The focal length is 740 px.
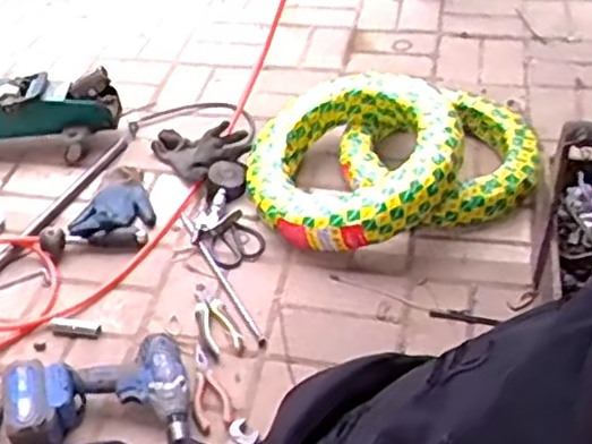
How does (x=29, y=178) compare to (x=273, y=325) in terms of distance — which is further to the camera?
(x=29, y=178)

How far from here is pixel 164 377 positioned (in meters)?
1.013

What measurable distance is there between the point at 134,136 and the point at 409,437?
138.4 centimetres

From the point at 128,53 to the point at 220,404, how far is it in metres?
1.070

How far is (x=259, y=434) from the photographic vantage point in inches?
39.21

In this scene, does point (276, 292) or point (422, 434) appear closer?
point (422, 434)

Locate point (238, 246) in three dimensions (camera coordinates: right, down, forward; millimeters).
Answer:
(-101, 43, 1291)

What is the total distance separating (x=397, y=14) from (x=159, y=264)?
106.1 centimetres

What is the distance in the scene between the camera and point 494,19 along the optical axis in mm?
2038

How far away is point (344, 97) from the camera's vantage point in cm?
142.3

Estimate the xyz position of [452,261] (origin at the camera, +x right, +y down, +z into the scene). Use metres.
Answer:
(0.261, 0.065, 1.246)

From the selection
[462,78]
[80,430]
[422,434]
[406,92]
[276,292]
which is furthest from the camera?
[462,78]

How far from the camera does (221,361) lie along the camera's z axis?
1102 millimetres

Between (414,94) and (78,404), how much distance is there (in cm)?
78.0

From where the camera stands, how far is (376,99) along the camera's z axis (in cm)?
140.5

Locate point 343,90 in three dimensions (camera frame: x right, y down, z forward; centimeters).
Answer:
(9.1, -25.3, 142.1)

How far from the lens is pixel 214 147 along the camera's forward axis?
1402 millimetres

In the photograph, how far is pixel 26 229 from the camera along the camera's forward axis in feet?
4.474

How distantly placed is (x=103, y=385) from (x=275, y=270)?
342 mm

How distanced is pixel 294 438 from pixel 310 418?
0.040ft

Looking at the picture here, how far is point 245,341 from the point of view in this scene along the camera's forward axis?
3.679 ft

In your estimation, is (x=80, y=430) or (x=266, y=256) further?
(x=266, y=256)

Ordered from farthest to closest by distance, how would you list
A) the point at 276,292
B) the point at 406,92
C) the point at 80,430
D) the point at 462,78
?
the point at 462,78, the point at 406,92, the point at 276,292, the point at 80,430
